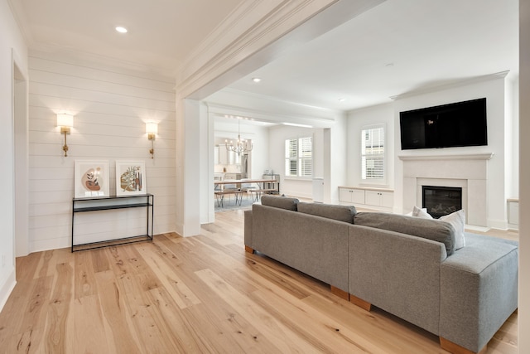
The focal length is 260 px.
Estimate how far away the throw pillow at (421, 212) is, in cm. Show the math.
Edges: (411, 213), (433, 217)
Actual size ~ 20.8 cm
Size in the image = sqrt((433 - 411)**2 + (217 - 213)**2) = 22 px
Distance from the camera = focal length * actual size / size in the image = 260 * 20.8 / 22 = 245.8 cm
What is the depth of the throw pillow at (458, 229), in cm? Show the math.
Edges: (448, 214), (464, 246)
Actual size ~ 29.1 cm
Size in the image = sqrt((464 - 448)**2 + (246 - 214)**2) = 36 px
Distance from the camera = focal length * actual size / size in the image = 260 * 29.1 / 36 = 210.2 cm
